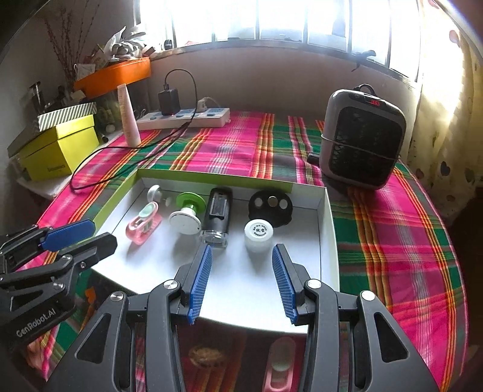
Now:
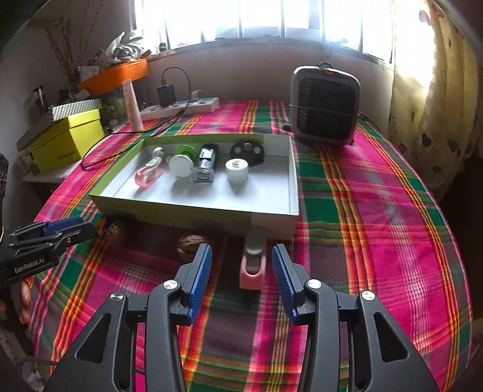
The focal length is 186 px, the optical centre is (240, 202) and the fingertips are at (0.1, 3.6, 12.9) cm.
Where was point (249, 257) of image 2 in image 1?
[274, 374]
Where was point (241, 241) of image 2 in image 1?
[265, 350]
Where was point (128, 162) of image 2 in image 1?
[119, 202]
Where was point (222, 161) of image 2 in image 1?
[237, 213]
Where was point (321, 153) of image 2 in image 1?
[355, 203]
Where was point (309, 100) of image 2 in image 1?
[349, 135]
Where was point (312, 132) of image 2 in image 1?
[346, 174]
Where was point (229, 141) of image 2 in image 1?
[248, 186]
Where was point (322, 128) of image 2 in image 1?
[358, 170]
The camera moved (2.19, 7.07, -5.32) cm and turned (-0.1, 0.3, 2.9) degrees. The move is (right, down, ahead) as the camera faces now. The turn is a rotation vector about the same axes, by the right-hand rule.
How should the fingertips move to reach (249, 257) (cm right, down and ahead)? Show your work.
Same point in image 1: (274, 374)
Lens distortion: too large to triangulate
Depth by eye ≈ 13.6 cm
Right of the camera ≈ 0.7 cm
Down from the camera ≈ 4.2 cm
From the fingertips = (right, down, depth) - fingertips = (0.7, 4.2, 13.6) - (0.1, 3.6, 12.9) = (0.6, 0.6, 0.7) cm
Between the fingers? maybe
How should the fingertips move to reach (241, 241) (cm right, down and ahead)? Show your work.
Same point in image 1: (265, 350)
Lens distortion: too large to triangulate
Depth by eye ≈ 16.9 cm
Right of the camera = (x - centre x) * depth / focal length = (241 - 240) * 16.9 / 186 = 0.1 cm
Down from the camera = (y - centre y) * depth / focal length = (241 - 202) * 16.9 / 186 = 3.5 cm
From the fingertips = (right, down, depth) - fingertips = (0.1, 3.5, 16.9) - (0.1, 3.6, 12.9) = (0.0, -0.1, 4.0) cm
Between the fingers? no
